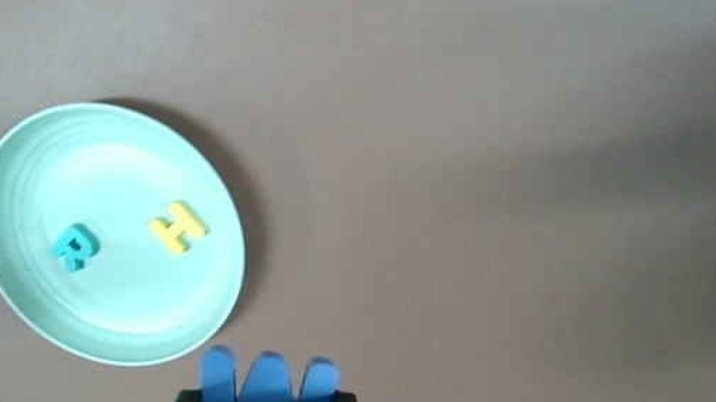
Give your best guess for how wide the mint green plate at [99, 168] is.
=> approx. 7.8 in
